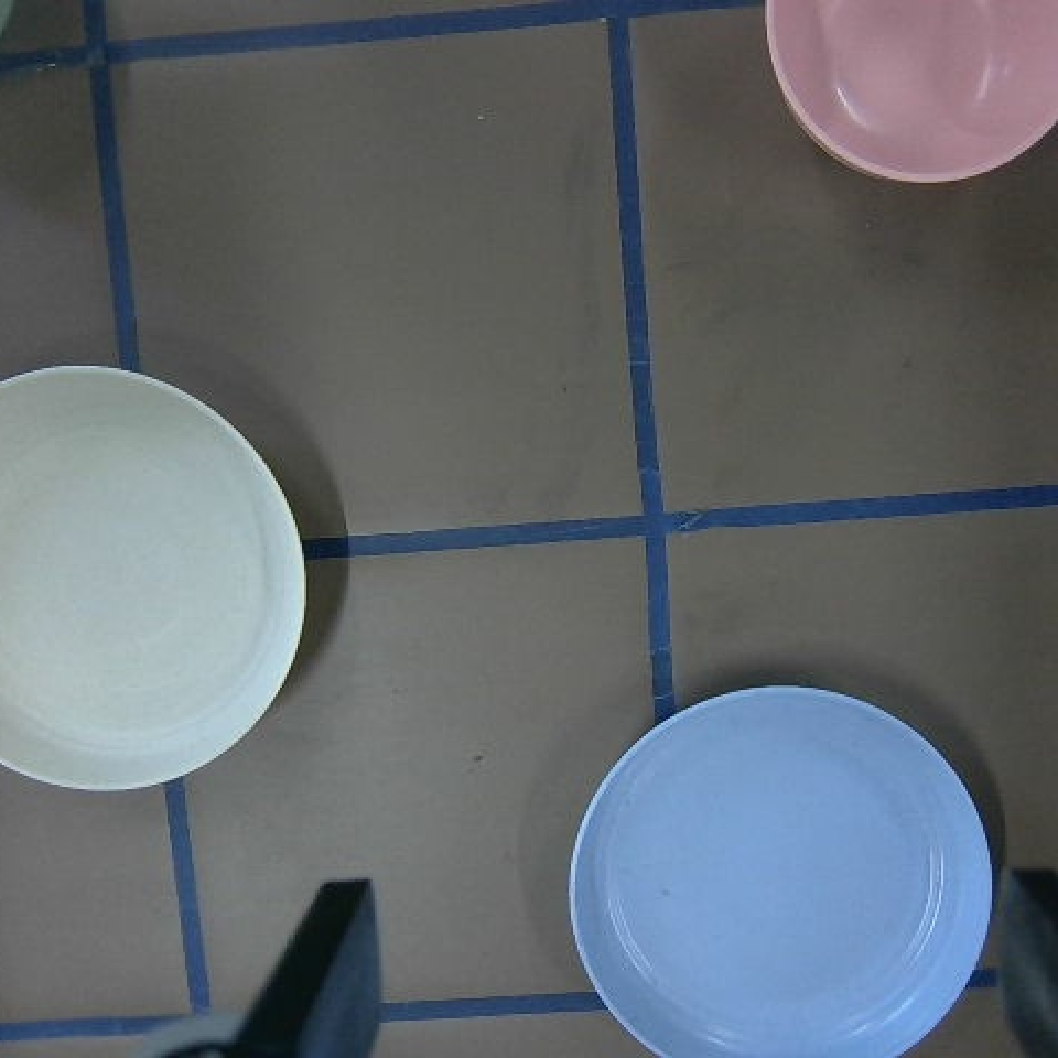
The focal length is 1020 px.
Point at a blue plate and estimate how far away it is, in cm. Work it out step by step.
Location: (783, 869)
Edge pixels: (571, 871), (992, 871)
Span in the image = 992 - 571 = 421 px
Physical span: about 20.3 cm
Distance = focal length * physical span / span in the image = 1020 * 20.3 / 421 = 49.2 cm
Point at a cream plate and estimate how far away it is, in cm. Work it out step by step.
Location: (98, 574)
Edge pixels: (101, 366), (101, 790)
Span in the image = 790 - 366 = 424 px
Physical span: about 20.4 cm
Distance = focal length * physical span / span in the image = 1020 * 20.4 / 424 = 49.1 cm
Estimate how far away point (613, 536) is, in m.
0.50
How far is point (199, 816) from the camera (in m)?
0.52
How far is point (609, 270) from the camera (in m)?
0.48
